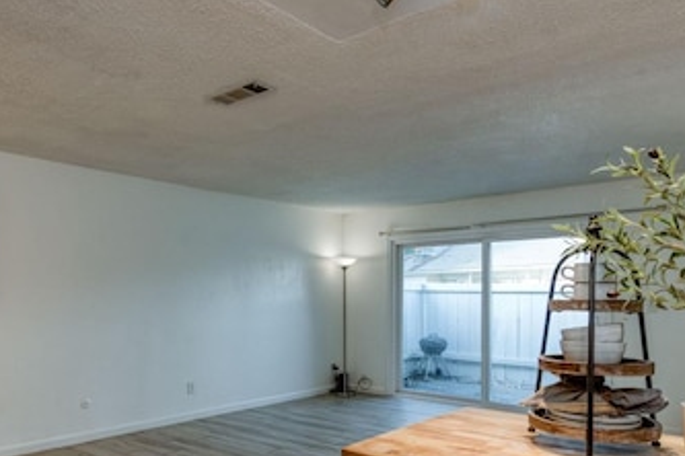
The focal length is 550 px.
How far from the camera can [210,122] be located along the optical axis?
3.48 metres

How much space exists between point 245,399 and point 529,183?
3643 mm

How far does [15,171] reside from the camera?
4.09m

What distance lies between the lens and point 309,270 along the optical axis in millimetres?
6843

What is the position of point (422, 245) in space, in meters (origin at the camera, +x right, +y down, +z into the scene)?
(0.92, 0.26, 6.82)

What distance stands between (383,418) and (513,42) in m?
3.96

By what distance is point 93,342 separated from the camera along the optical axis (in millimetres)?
4425

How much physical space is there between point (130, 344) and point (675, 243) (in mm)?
4375

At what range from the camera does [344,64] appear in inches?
108

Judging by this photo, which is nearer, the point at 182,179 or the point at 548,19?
the point at 548,19

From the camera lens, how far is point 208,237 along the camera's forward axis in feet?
18.3

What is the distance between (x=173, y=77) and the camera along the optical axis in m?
2.77

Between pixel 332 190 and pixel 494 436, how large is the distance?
418cm

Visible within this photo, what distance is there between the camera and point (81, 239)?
4.47 meters

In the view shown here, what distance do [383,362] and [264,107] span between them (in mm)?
4374

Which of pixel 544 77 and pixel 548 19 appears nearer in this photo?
pixel 548 19

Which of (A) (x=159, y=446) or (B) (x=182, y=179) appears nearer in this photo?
(A) (x=159, y=446)

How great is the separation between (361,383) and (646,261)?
572 cm

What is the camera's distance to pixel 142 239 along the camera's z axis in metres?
4.94

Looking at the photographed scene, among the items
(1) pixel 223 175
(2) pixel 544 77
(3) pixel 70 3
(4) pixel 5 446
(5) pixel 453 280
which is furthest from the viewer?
(5) pixel 453 280

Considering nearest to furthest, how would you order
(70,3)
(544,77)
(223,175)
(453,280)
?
(70,3) → (544,77) → (223,175) → (453,280)

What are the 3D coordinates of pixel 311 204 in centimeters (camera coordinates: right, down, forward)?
(-41, -24, 659)

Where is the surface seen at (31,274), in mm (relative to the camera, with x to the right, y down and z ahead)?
(-2508, 372, 4093)
